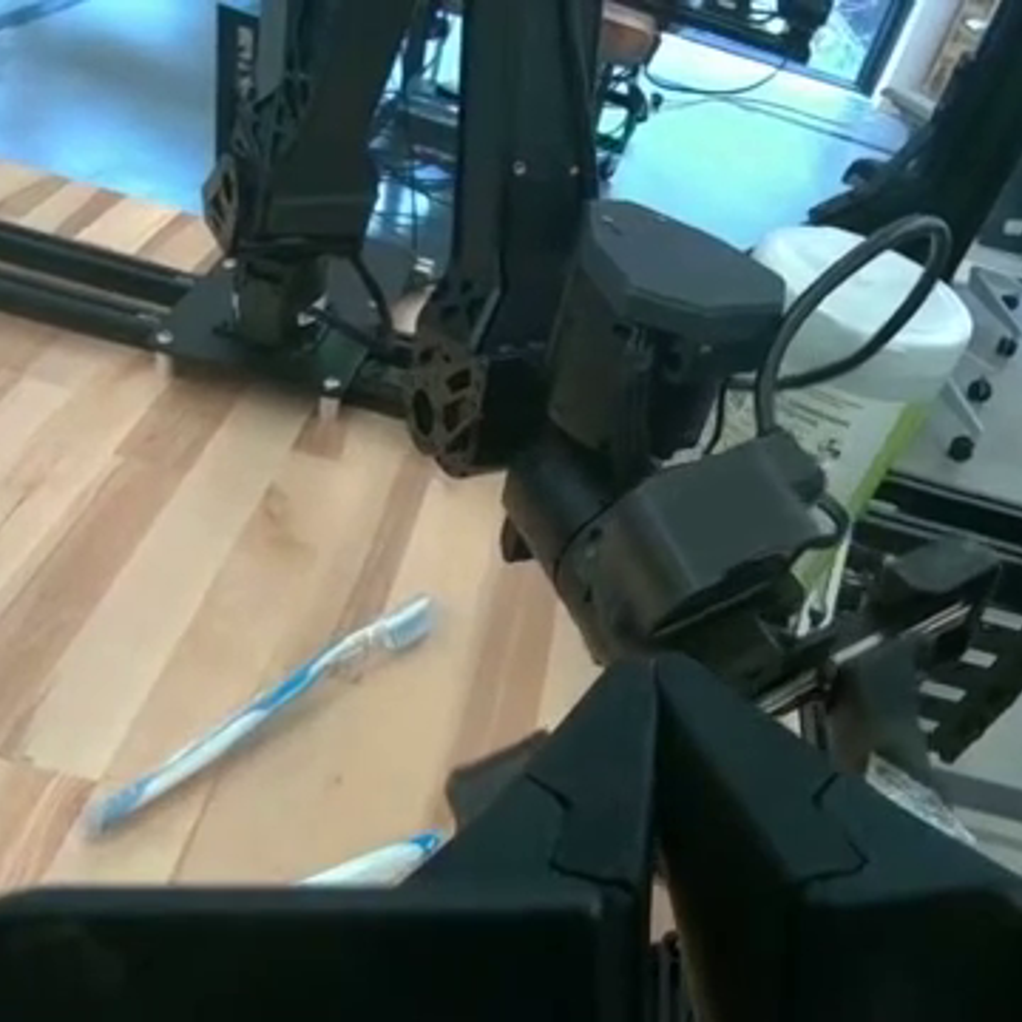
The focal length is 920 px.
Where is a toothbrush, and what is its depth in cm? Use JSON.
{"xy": [393, 634], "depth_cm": 46.2}
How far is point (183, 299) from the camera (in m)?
0.59
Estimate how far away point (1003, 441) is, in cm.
247.4
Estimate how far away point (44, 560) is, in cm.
45.1
